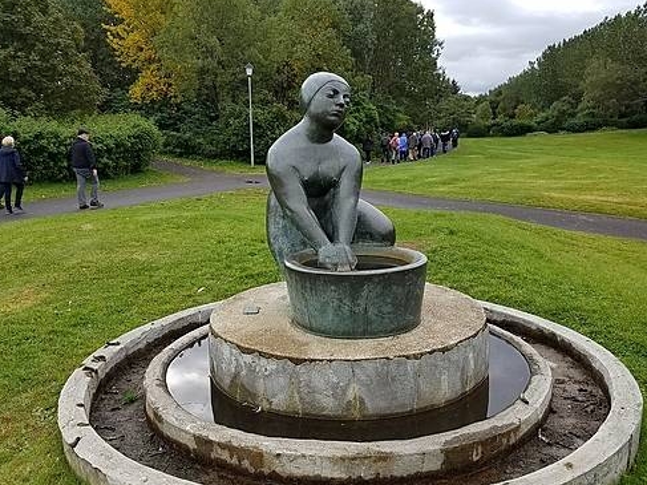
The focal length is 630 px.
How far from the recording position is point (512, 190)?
18411mm

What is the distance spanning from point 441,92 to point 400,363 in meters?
51.1

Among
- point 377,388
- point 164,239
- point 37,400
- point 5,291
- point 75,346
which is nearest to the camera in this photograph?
point 377,388

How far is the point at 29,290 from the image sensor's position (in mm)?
8165

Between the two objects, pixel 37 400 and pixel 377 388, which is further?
pixel 37 400

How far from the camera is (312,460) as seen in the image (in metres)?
3.67

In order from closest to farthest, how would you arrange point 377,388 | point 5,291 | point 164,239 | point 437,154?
point 377,388, point 5,291, point 164,239, point 437,154

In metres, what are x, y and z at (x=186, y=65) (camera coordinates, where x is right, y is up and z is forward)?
(-6.08, 7.85, 27.76)

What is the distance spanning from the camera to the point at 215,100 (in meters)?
30.0

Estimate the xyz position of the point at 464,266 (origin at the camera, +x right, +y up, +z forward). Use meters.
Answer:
(1.94, -0.33, 8.64)

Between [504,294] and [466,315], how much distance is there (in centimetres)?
302

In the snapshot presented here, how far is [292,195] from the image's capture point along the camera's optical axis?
196 inches

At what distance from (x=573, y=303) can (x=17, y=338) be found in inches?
242

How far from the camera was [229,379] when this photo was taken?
14.8 feet

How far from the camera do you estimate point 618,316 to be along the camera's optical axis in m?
6.90

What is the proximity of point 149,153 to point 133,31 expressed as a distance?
13077mm

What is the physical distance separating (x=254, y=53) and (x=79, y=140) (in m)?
15.4

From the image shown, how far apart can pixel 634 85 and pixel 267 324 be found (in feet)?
194

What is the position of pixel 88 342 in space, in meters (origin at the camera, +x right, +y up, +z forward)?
(-2.43, -1.03, 6.52)

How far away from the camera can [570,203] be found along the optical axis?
16.1 meters

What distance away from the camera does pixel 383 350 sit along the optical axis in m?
4.18

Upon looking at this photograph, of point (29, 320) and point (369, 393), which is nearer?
point (369, 393)

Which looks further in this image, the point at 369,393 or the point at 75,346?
the point at 75,346
